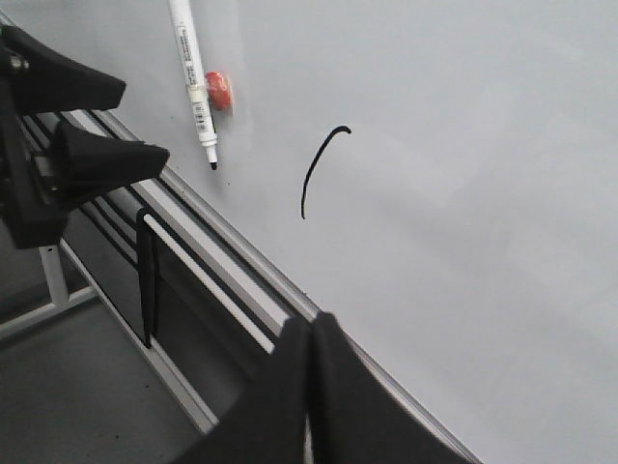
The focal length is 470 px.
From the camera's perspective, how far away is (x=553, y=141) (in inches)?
8.04

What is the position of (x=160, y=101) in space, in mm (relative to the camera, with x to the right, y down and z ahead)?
(-138, -110, 432)

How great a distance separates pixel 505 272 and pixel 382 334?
0.371 ft

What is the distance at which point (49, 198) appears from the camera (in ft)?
0.756

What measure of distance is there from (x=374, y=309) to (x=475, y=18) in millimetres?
192

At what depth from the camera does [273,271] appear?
1.325 ft

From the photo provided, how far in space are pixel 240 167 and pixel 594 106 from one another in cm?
25.7

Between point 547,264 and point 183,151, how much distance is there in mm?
325

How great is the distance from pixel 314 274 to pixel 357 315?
4.6 centimetres

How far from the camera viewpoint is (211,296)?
1.751 ft

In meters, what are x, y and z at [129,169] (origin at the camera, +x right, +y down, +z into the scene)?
(-0.105, -0.030, 0.273)

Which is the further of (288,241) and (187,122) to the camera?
(187,122)

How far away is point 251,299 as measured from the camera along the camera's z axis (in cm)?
44.1

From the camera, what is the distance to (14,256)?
1.044 metres

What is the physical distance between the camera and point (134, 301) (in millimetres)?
708

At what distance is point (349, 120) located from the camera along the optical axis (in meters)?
0.281

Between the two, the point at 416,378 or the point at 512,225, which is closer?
the point at 512,225

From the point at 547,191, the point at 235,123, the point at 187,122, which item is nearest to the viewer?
the point at 547,191

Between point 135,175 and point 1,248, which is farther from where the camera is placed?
point 1,248

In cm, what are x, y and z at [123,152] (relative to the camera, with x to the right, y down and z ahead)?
(-10.4, -3.8, 26.1)

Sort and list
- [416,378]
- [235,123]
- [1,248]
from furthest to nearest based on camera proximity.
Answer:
[1,248] → [235,123] → [416,378]

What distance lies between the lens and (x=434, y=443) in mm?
64

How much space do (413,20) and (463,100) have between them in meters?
0.046
